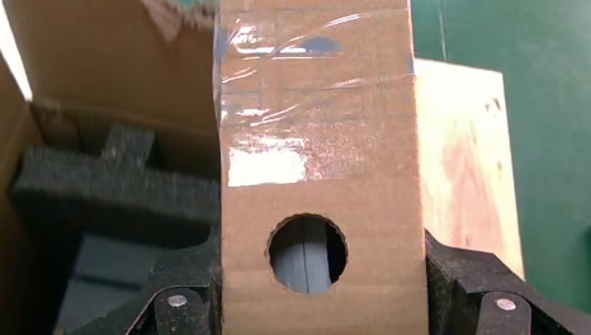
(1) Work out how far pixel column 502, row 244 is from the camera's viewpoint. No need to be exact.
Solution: The camera is 4 feet from pixel column 502, row 244.
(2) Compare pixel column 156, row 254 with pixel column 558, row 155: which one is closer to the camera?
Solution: Should be pixel column 156, row 254.
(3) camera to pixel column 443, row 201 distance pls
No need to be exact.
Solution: Pixel column 443, row 201 sits about 4 feet away.
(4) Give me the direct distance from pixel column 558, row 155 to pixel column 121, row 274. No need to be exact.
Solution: Roughly 4 feet.
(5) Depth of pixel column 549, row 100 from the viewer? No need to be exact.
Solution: Estimated at 5 feet.
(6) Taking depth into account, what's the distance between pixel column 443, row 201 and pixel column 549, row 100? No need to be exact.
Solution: Roughly 2 feet.
